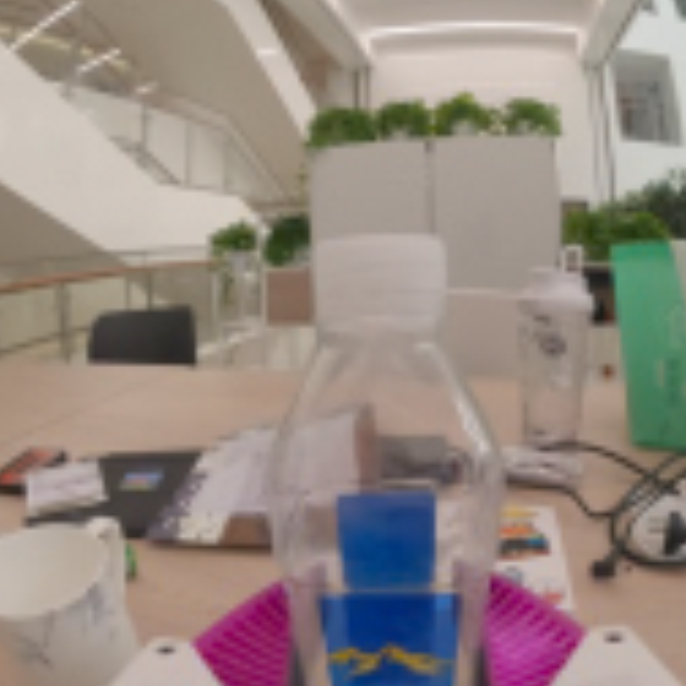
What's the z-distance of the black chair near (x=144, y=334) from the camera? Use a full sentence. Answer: The black chair near (x=144, y=334) sits 156.0 centimetres from the camera.
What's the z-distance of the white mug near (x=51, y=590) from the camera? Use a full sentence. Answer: The white mug near (x=51, y=590) sits 21.1 centimetres from the camera.
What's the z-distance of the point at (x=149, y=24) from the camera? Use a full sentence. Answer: The point at (x=149, y=24) sits 382.5 centimetres from the camera.
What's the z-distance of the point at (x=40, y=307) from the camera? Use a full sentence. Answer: The point at (x=40, y=307) sits 344.8 centimetres from the camera.
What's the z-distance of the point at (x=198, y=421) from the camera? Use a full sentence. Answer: The point at (x=198, y=421) sits 71.0 centimetres from the camera.
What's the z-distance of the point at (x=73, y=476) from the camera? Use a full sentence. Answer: The point at (x=73, y=476) sits 44.3 centimetres from the camera.
